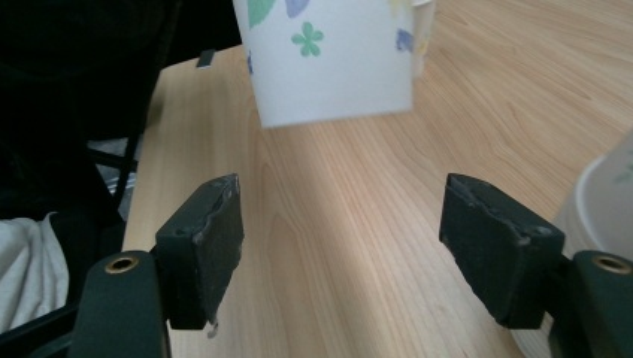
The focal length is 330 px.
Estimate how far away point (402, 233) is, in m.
0.222
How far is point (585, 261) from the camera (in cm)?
6.3
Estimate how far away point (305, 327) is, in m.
0.192
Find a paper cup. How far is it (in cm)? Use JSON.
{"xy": [329, 48], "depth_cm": 9.0}
